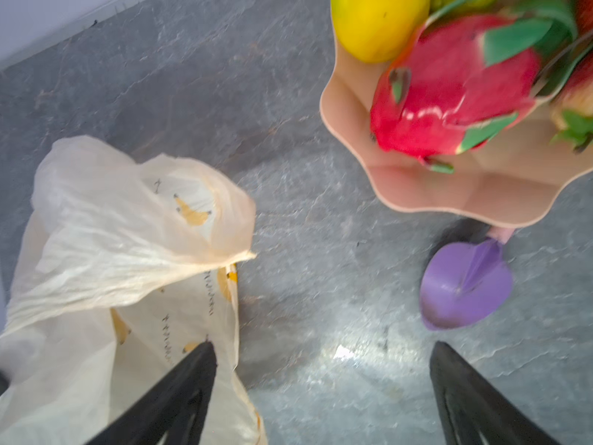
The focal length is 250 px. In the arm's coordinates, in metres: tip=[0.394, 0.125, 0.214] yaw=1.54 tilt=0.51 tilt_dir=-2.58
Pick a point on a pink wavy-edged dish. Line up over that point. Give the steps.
Pink wavy-edged dish: pixel (444, 193)
Where the gripper would land: (371, 253)
Error right in the image: about 0.069 m
Error up in the image: about 0.063 m
Image right, in the arm's axes = (cos(yaw), sin(yaw)) = (cos(1.54), sin(1.54)) = (0.031, 1.000)
Image up, in the arm's axes = (-sin(yaw), cos(yaw)) = (-1.000, 0.031)
Move = error right * image right + error up * image up = 0.069 * (0.031, 1.000) + 0.063 * (-1.000, 0.031) = (-0.061, 0.071) m
Target = tip + move = (0.394, 0.125) + (-0.061, 0.071) = (0.333, 0.196) m
Length of the move = sqrt((-0.061)^2 + 0.071^2) = 0.094 m
Lined up already (within 0.02 m)? 0.094 >= 0.02, so no
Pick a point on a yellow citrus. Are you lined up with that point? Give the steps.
Yellow citrus: pixel (378, 26)
Where the gripper would land: (371, 253)
Error right in the image: about 0.014 m
Error up in the image: about 0.177 m
Image right, in the arm's axes = (cos(yaw), sin(yaw)) = (cos(1.54), sin(1.54)) = (0.031, 1.000)
Image up, in the arm's axes = (-sin(yaw), cos(yaw)) = (-1.000, 0.031)
Move = error right * image right + error up * image up = 0.014 * (0.031, 1.000) + 0.177 * (-1.000, 0.031) = (-0.177, 0.019) m
Target = tip + move = (0.394, 0.125) + (-0.177, 0.019) = (0.217, 0.144) m
Length of the move = sqrt((-0.177)^2 + 0.019^2) = 0.178 m
Lined up (within 0.02 m)? 0.178 >= 0.02, so no
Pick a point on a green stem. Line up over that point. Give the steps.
Green stem: pixel (590, 129)
Where the gripper would land: (371, 253)
Error right in the image: about 0.153 m
Error up in the image: about 0.101 m
Image right, in the arm's axes = (cos(yaw), sin(yaw)) = (cos(1.54), sin(1.54)) = (0.031, 1.000)
Image up, in the arm's axes = (-sin(yaw), cos(yaw)) = (-1.000, 0.031)
Move = error right * image right + error up * image up = 0.153 * (0.031, 1.000) + 0.101 * (-1.000, 0.031) = (-0.096, 0.156) m
Target = tip + move = (0.394, 0.125) + (-0.096, 0.156) = (0.298, 0.281) m
Length of the move = sqrt((-0.096)^2 + 0.156^2) = 0.183 m
Lined up already (within 0.02 m)? 0.183 >= 0.02, so no
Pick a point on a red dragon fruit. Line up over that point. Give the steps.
Red dragon fruit: pixel (451, 104)
Where the gripper would land: (371, 253)
Error right in the image: about 0.062 m
Error up in the image: about 0.118 m
Image right, in the arm's axes = (cos(yaw), sin(yaw)) = (cos(1.54), sin(1.54)) = (0.031, 1.000)
Image up, in the arm's axes = (-sin(yaw), cos(yaw)) = (-1.000, 0.031)
Move = error right * image right + error up * image up = 0.062 * (0.031, 1.000) + 0.118 * (-1.000, 0.031) = (-0.116, 0.066) m
Target = tip + move = (0.394, 0.125) + (-0.116, 0.066) = (0.278, 0.191) m
Length of the move = sqrt((-0.116)^2 + 0.066^2) = 0.133 m
Lined up already (within 0.02 m)? 0.133 >= 0.02, so no
